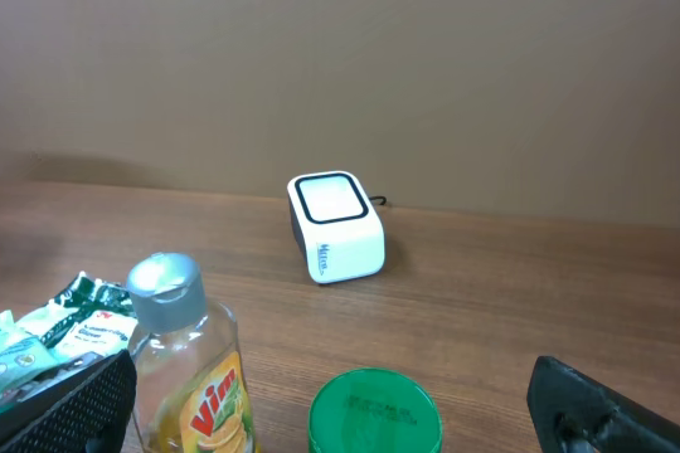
1. Please indicate whether the green-lidded jar is to the right or left of the gripper jaws in the image.
right
2. To end up at the green-lidded jar, should the bottle be nudged left or right?
right
3. Will the fingertips stop short of the green-lidded jar if the gripper is pushed forward 3 centimeters? True or false?
true
4. Up or down: which image direction moves the gripper away from the green-lidded jar?
up
